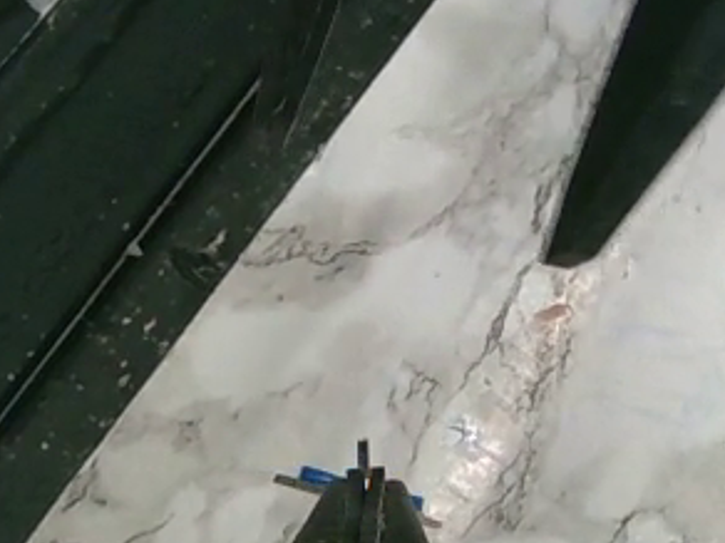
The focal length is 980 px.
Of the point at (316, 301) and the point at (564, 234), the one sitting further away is the point at (316, 301).
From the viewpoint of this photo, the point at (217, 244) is 31.2 centimetres away.
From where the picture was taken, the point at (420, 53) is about 33.1 centimetres away.
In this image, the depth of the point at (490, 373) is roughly 30.7 centimetres.
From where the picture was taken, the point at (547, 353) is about 31.0 centimetres away.
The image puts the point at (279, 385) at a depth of 29.8 centimetres.
